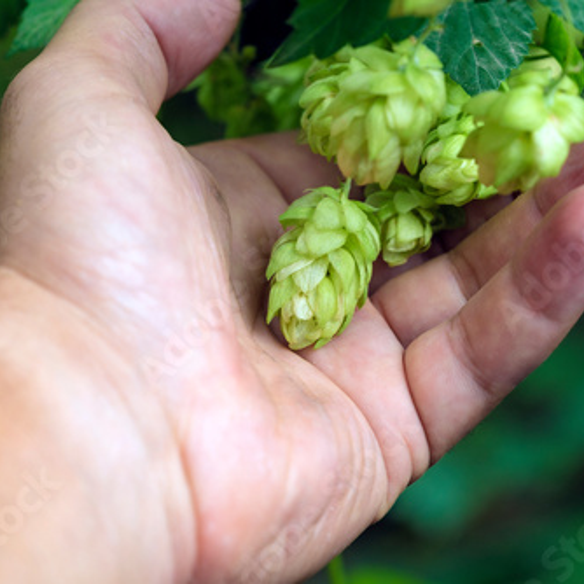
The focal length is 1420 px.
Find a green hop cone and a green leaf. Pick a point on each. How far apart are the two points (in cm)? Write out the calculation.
Green hop cone: at (322, 266), depth: about 27.0 cm
Green leaf: at (565, 49), depth: about 26.8 cm
Offset in the image plane: about 6.1 cm
Depth offset = 27.0 - 26.8 = 0.2 cm
Distance = sqrt(offset in the image plane^2 + depth offset^2) = sqrt(6.1^2 + 0.2^2) = 6.1 cm
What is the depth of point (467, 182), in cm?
27.0
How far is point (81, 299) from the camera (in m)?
0.265
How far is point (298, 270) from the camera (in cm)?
27.1
